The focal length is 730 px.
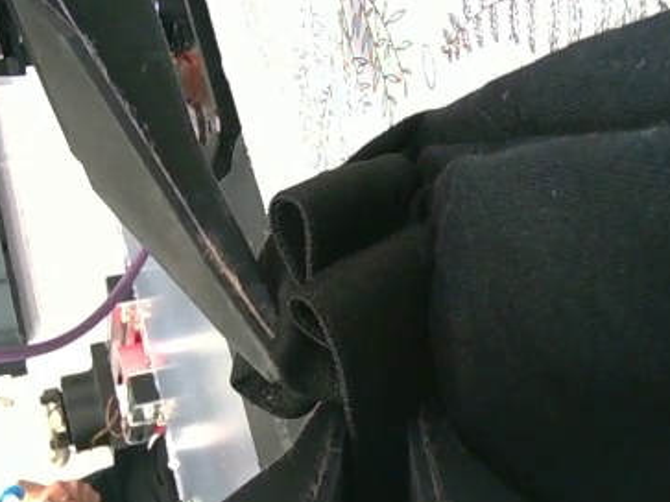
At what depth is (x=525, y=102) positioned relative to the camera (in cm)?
11.7

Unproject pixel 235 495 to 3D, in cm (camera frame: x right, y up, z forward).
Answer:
(-1.2, -3.1, 9.0)

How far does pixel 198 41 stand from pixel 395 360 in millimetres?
230

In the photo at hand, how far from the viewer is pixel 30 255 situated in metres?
2.31

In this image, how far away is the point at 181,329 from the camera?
51.2 cm

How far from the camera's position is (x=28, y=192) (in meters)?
2.36

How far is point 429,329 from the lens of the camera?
124mm

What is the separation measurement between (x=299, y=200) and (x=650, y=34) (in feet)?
0.19

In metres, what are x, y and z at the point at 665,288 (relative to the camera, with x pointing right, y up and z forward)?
(0.039, -0.004, 0.082)

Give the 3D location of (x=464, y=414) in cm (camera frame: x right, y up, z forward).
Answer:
(2.2, -2.7, 11.8)

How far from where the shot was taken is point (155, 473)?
1.03m

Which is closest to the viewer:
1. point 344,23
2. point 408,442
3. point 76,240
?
point 408,442

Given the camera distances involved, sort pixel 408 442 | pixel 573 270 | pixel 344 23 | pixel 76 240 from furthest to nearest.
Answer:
1. pixel 76 240
2. pixel 344 23
3. pixel 408 442
4. pixel 573 270

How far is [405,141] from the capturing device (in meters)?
0.15

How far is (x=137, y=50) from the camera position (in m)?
0.12

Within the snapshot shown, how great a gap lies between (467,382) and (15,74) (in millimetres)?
279

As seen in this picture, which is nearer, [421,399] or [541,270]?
[541,270]

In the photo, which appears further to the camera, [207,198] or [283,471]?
[207,198]

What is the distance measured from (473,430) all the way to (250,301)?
0.04 meters

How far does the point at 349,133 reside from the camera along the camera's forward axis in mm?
193

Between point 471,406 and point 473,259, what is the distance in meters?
0.03

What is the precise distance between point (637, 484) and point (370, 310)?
0.05 meters
